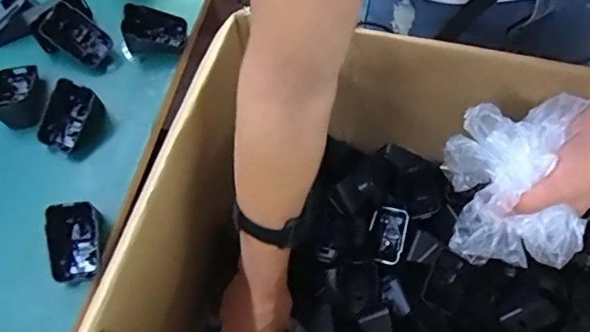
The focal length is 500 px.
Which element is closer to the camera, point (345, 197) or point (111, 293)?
point (111, 293)

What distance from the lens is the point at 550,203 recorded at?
42.0 cm

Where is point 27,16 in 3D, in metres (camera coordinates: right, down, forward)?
(-0.296, -0.167, 0.553)

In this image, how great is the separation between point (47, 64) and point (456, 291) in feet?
1.75

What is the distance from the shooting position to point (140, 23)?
552 mm

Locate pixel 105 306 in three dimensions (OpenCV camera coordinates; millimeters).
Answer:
(-143, 106, 384)

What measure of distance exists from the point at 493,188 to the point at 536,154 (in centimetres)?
5.2

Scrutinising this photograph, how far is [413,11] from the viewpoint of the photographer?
22.02 inches

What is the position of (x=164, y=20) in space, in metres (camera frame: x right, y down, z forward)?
(-0.148, -0.166, 0.566)

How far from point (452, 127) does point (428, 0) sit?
15.5 cm

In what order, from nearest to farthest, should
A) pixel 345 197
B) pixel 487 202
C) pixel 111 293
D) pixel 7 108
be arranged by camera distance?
pixel 111 293 → pixel 487 202 → pixel 7 108 → pixel 345 197

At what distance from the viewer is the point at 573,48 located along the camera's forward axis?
0.62 metres

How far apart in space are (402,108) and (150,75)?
0.984 feet

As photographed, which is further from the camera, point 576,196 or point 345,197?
point 345,197

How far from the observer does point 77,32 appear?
1.826 feet

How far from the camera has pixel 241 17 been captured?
19.53 inches

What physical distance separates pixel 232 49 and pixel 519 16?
1.064ft

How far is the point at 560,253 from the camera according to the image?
426mm

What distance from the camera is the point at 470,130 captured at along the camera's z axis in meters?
0.46

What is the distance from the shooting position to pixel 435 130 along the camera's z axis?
61.7 centimetres

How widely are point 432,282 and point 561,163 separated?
238 millimetres

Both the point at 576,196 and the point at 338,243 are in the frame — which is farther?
the point at 338,243

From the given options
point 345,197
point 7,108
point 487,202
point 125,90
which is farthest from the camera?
point 345,197
